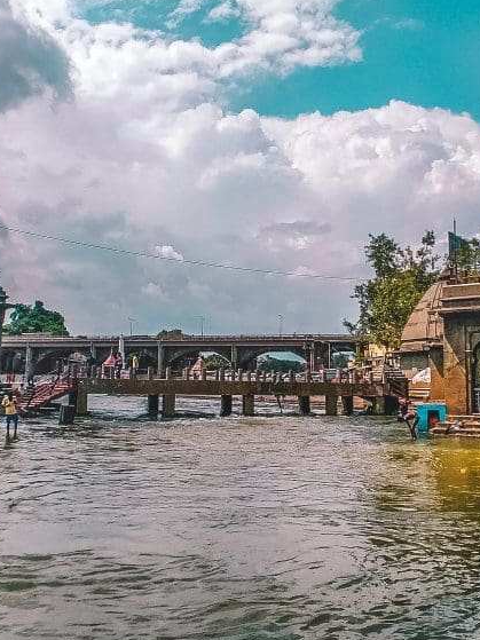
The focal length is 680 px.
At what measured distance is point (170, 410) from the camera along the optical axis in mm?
51473

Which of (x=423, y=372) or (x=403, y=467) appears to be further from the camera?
(x=423, y=372)

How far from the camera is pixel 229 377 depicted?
178ft

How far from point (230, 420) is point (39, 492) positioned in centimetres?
3239

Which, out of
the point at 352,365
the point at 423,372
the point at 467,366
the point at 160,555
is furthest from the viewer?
the point at 352,365

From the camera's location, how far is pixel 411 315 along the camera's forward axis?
63.3 meters

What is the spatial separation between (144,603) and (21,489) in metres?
8.56

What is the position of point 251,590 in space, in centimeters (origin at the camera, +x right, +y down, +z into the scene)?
(13, 312, 787)

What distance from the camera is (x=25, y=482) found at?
1595 cm

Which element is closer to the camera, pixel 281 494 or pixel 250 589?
pixel 250 589

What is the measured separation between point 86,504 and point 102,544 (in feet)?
11.7

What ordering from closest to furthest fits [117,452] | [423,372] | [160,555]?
1. [160,555]
2. [117,452]
3. [423,372]

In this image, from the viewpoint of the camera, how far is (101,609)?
7.08 metres

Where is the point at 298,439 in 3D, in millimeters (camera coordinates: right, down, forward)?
(2681, 5529, 31550)

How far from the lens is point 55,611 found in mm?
6986

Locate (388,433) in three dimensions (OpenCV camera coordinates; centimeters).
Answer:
(767, 587, 3534)

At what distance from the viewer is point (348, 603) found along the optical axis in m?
7.50

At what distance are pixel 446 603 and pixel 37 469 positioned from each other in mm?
13226

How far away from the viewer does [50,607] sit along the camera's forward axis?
23.4 ft

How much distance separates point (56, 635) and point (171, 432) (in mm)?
28828

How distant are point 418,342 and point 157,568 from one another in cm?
5282

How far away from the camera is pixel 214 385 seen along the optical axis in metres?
48.0

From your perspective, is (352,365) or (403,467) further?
(352,365)
